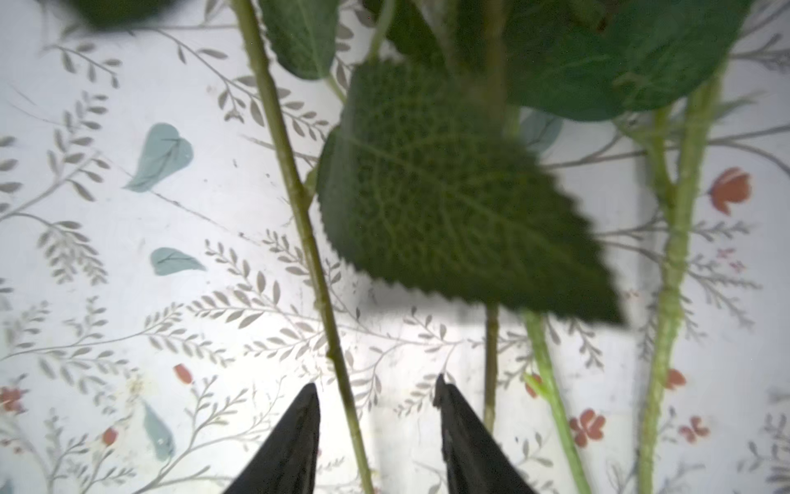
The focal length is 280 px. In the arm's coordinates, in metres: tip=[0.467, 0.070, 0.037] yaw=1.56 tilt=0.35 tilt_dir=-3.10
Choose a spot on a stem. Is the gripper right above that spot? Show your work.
Stem: at (308, 239)
Spot straight below the gripper: (385, 362)
Gap right in the picture ≈ -0.031 m
Gap up in the picture ≈ 0.050 m
Picture right, in the arm's axes = (cos(yaw), sin(yaw)) = (cos(1.56), sin(1.56)) = (0.011, 1.000)
Picture up, in the arm's axes = (-sin(yaw), cos(yaw)) = (-1.000, 0.011)
Move = gap right × picture right + gap up × picture up = -0.031 × (0.011, 1.000) + 0.050 × (-1.000, 0.011) = (-0.050, -0.030) m
New position = tip + move = (0.467, 0.070) + (-0.050, -0.030) = (0.417, 0.040) m
Length of the move = √((-0.050)² + (-0.030)²) = 0.058 m
Lined up (within 0.02 m)? 0.058 ≥ 0.02, so no
